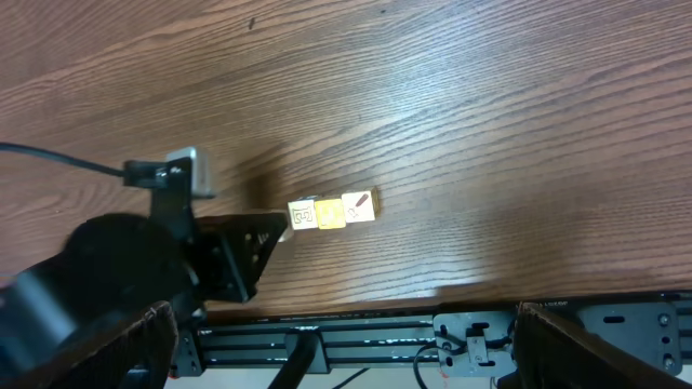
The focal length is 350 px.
How far past the fingertips, in the pointing direction, is the block located at <361, 206>?
240mm.
how far left or right do the fingers have to go to be in line with the block located at <361, 206>
Right 17mm.
